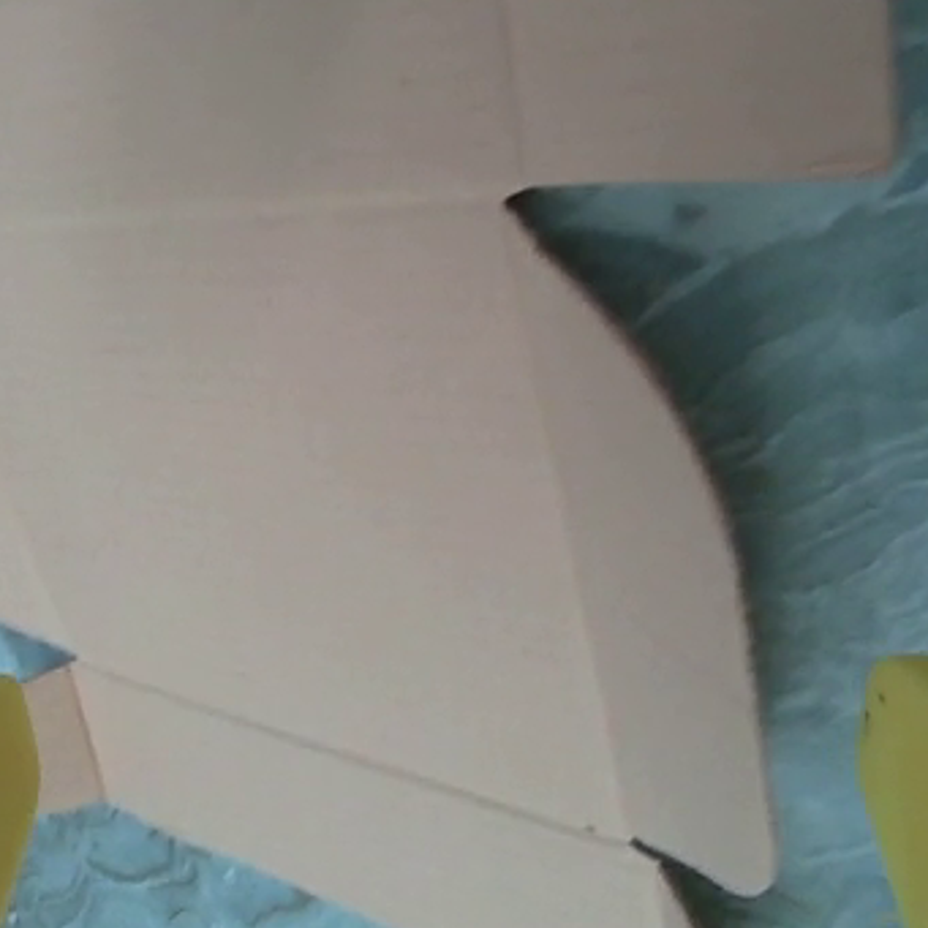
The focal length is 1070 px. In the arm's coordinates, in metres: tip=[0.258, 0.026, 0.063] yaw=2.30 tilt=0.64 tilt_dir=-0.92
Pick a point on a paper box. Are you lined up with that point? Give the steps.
Paper box: at (295, 344)
Going straight down, the gripper lands at: (680, 476)
Error right in the picture: about -0.062 m
Error up in the picture: about 0.002 m
Picture right, in the arm's axes = (cos(yaw), sin(yaw)) = (cos(2.30), sin(2.30)) = (-0.666, 0.746)
Picture up, in the arm's axes = (-sin(yaw), cos(yaw)) = (-0.746, -0.666)
Move = error right * picture right + error up * picture up = -0.062 * (-0.666, 0.746) + 0.002 * (-0.746, -0.666) = (0.040, -0.048) m
New position = tip + move = (0.258, 0.026) + (0.040, -0.048) = (0.298, -0.022) m
Distance to move = sqrt(0.040^2 + (-0.048)^2) = 0.062 m
Lined up (within 0.02 m)? 0.062 >= 0.02, so no
